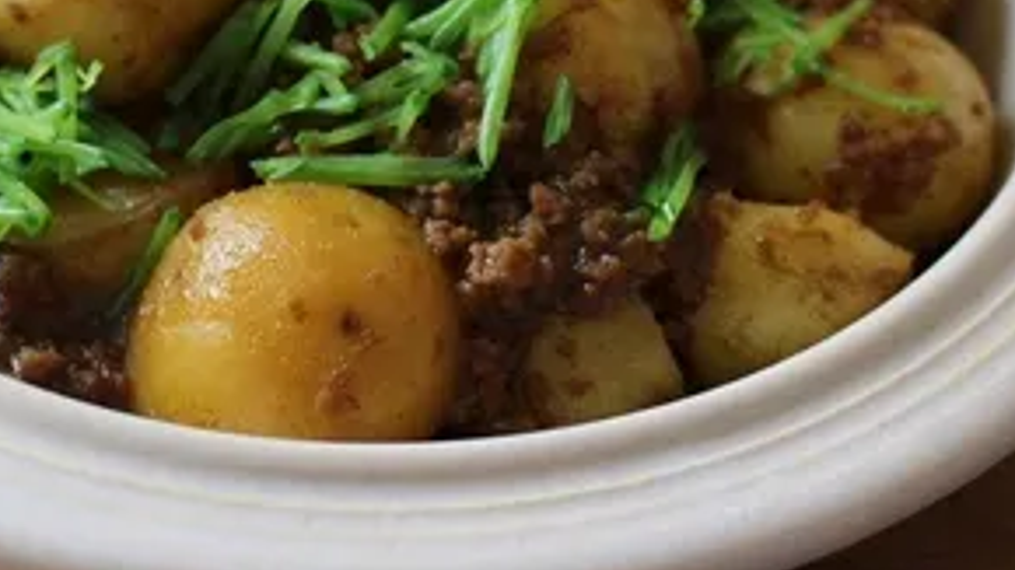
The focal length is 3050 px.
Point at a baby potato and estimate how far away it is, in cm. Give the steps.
Location: (299, 319)
Edges: (134, 319), (456, 323)
Size in the image = √((456 − 134)² + (323 − 319)²) = 322 px
Real size ≈ 3.9 cm
Depth = focal length × real size ÷ size in the image = 3050 × 3.9 ÷ 322 = 36.9 cm
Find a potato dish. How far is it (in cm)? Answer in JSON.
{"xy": [351, 36], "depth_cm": 40.1}
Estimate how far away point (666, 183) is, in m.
0.40
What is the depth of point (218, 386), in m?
0.37
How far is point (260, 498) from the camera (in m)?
0.35
